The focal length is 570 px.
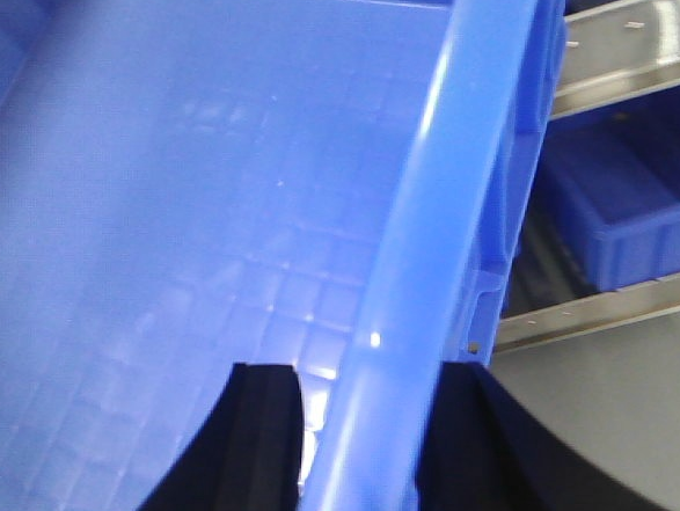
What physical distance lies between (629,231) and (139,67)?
2.378 ft

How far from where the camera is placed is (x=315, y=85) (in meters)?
0.298

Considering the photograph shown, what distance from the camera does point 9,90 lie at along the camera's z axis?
35.2 cm

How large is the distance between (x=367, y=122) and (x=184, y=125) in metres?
0.099

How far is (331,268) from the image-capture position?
26.8 centimetres

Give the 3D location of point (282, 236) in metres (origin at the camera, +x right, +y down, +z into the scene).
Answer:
(-0.028, -0.009, 0.276)

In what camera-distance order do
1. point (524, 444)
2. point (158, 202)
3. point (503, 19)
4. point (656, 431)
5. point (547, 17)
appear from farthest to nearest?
point (656, 431), point (158, 202), point (547, 17), point (503, 19), point (524, 444)

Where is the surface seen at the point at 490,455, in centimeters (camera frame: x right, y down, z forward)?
(2.2, 2.9, 8.4)

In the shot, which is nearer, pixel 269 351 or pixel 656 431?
pixel 269 351

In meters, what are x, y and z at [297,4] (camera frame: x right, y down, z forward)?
(-0.024, -0.144, 0.326)

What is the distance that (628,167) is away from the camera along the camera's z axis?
1004 millimetres

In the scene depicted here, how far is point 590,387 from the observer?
111.2 centimetres

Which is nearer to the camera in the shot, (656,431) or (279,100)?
(279,100)

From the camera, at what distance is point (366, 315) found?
0.117 meters

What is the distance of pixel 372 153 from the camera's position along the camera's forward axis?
278mm

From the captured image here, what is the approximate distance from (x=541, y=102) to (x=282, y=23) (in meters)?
0.148

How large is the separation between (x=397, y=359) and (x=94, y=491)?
0.205 metres

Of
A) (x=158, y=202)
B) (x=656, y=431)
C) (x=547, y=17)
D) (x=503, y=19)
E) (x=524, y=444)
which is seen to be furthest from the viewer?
(x=656, y=431)

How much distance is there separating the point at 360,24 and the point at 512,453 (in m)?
0.271

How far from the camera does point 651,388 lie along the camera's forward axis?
109.8 cm

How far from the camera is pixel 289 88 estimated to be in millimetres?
300

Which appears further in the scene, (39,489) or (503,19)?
(39,489)

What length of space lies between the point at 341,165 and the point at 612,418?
1.026 metres
